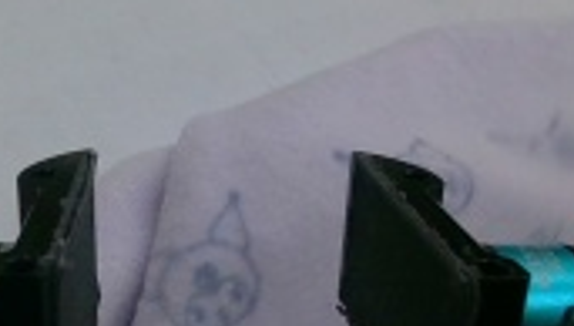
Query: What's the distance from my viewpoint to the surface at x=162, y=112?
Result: 20.8 centimetres
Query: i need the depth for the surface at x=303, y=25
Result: 25.4 centimetres
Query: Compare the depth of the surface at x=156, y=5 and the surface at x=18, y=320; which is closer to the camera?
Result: The surface at x=18, y=320
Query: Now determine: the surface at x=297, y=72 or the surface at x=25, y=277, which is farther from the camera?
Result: The surface at x=297, y=72
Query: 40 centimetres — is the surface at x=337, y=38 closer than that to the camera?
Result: Yes
